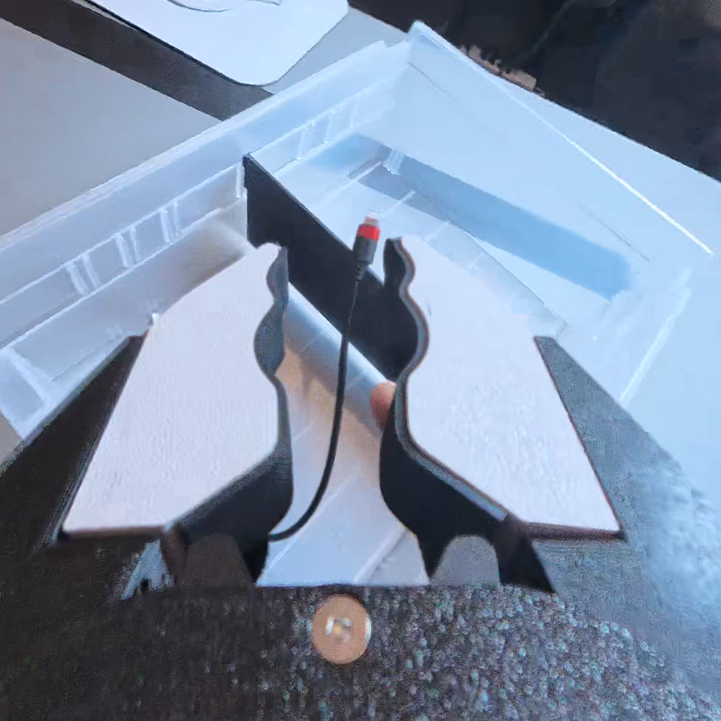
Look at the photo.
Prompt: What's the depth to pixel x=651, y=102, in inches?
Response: About 65.5 in

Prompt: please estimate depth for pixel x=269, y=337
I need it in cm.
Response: About 9.8 cm

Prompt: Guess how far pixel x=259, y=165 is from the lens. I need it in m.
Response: About 0.234 m

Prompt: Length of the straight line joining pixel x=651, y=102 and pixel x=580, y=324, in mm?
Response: About 1823 mm

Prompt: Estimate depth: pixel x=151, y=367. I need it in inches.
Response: About 3.4 in

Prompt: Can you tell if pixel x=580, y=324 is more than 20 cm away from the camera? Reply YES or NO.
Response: YES

